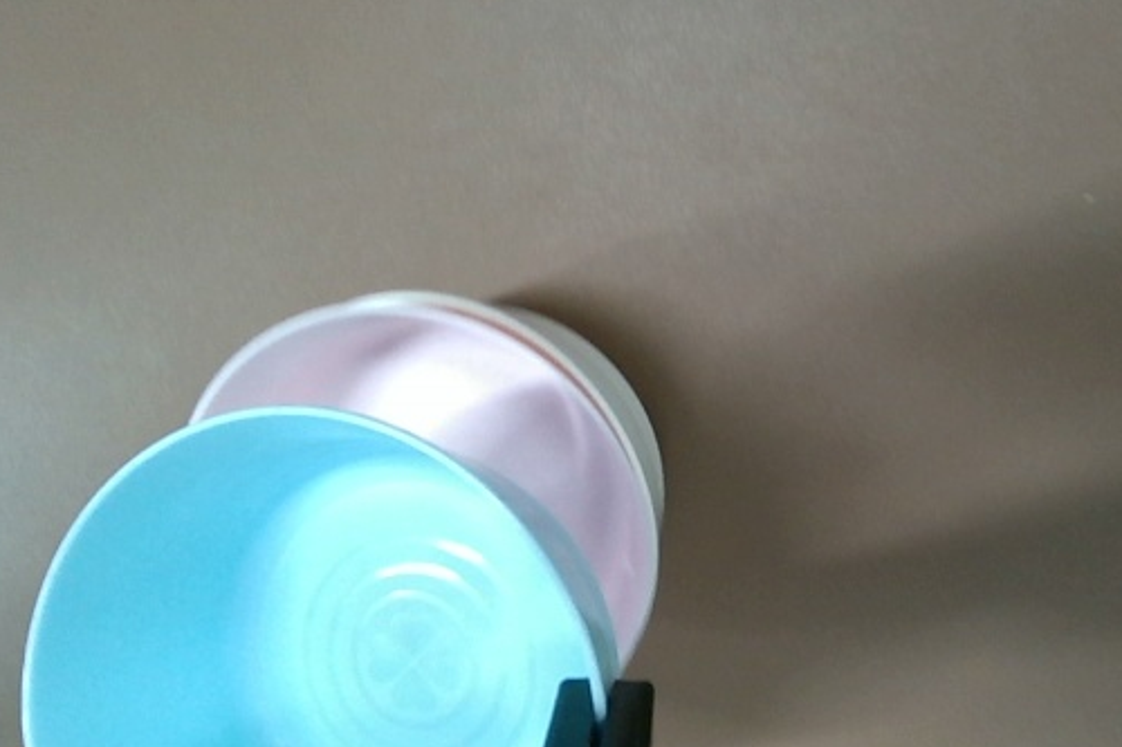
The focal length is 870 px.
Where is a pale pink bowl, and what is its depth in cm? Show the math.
Pixel: (490, 382)
Edges: (285, 321), (658, 533)
Span in the image = √((658 − 285)² + (533 − 321)²) = 429 px
True span ≈ 12.0 cm
Depth = focal length × true span / span in the image = 870 × 12.0 / 429 = 24.3 cm
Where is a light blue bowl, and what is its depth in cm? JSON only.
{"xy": [299, 615], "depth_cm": 19.7}
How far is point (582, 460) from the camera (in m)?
0.237
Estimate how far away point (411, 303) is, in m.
0.243
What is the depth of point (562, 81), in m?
0.227
